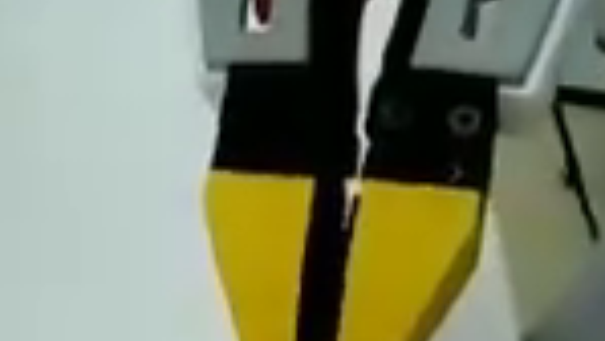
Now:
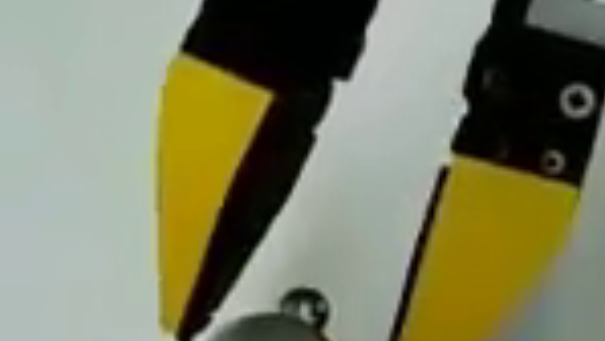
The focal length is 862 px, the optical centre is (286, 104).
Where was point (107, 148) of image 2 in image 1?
out of view
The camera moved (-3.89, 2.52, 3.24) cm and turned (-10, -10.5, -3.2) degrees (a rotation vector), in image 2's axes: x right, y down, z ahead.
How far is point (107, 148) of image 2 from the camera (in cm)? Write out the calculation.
Match in image 1: out of view, so can't triangulate
Estimated depth ≈ 26.7 cm
